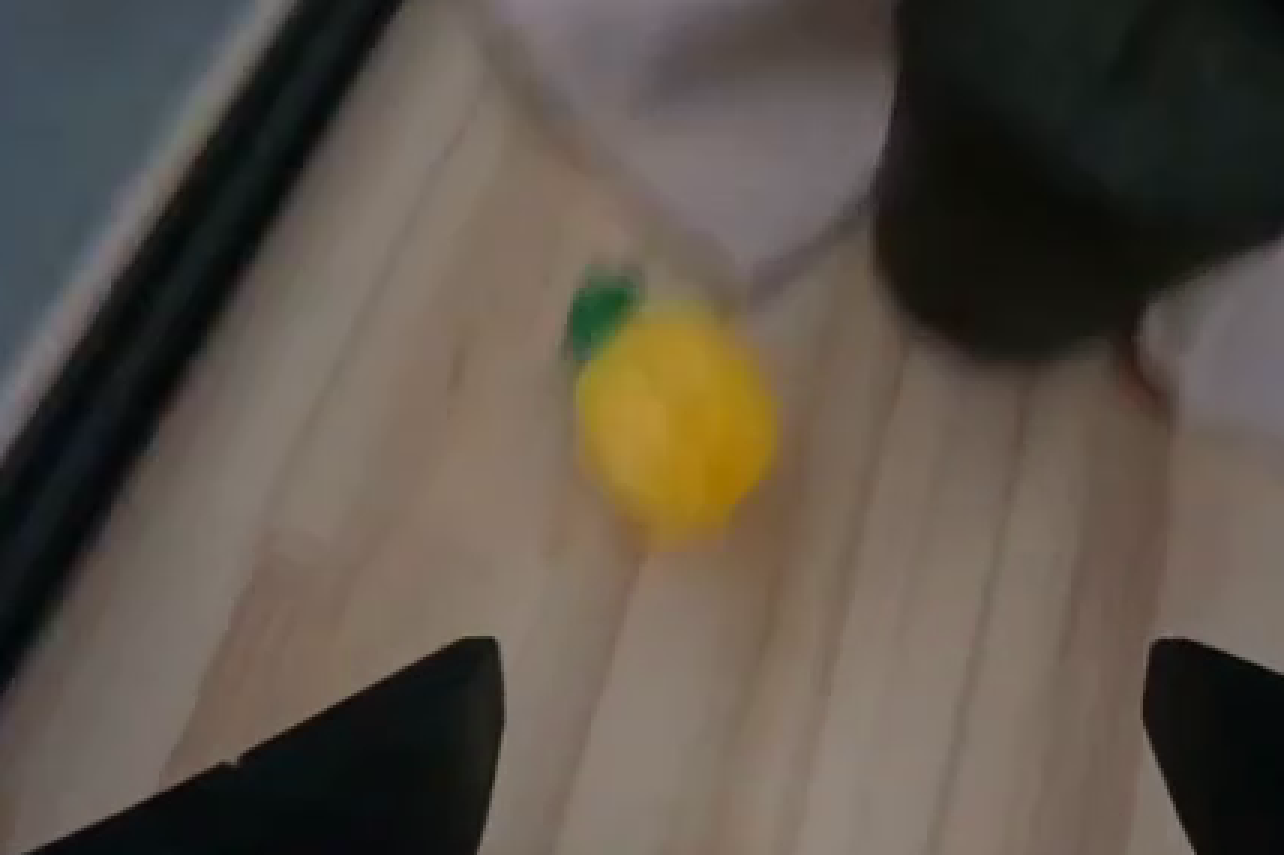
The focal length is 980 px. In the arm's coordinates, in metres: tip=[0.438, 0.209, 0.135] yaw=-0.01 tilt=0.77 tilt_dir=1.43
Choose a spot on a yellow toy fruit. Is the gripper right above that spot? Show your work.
Yellow toy fruit: at (670, 391)
Going straight down, the gripper lands at: (711, 834)
Gap right in the image ≈ -0.016 m
Gap up in the image ≈ 0.096 m
Image right, in the arm's axes = (cos(yaw), sin(yaw)) = (cos(-0.01), sin(-0.01)) = (1.000, -0.010)
Image up, in the arm's axes = (-sin(yaw), cos(yaw)) = (0.010, 1.000)
Move = gap right * image right + gap up * image up = -0.016 * (1.000, -0.010) + 0.096 * (0.010, 1.000) = (-0.015, 0.096) m
Goal = tip + move = (0.438, 0.209) + (-0.015, 0.096) = (0.423, 0.305) m
Length of the move = sqrt((-0.015)^2 + 0.096^2) = 0.097 m
Lined up (within 0.02 m)? 0.097 >= 0.02, so no
